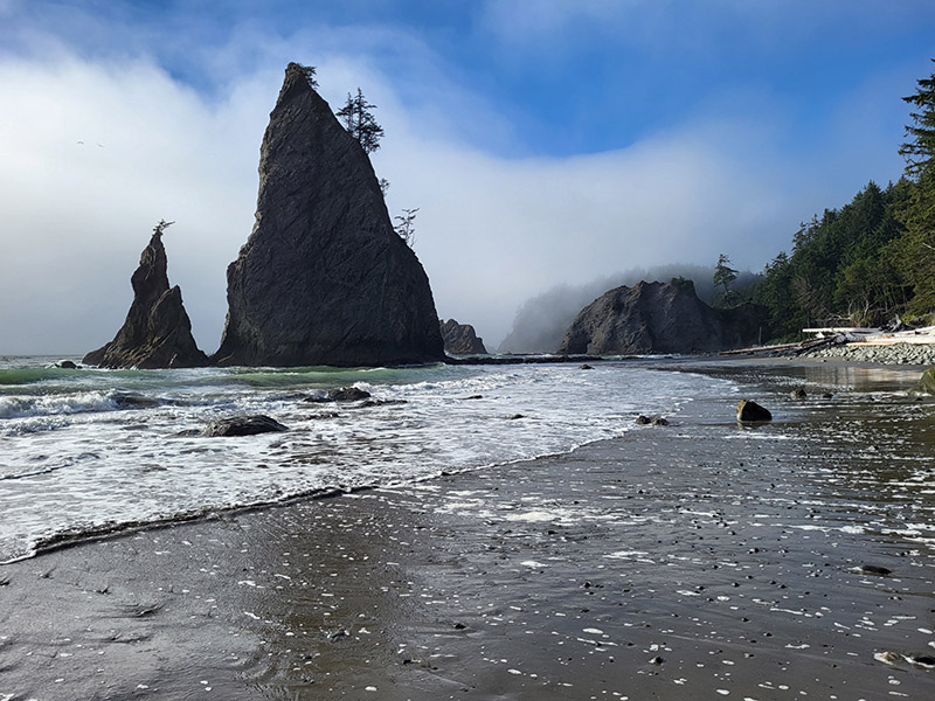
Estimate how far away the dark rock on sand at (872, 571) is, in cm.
377.9
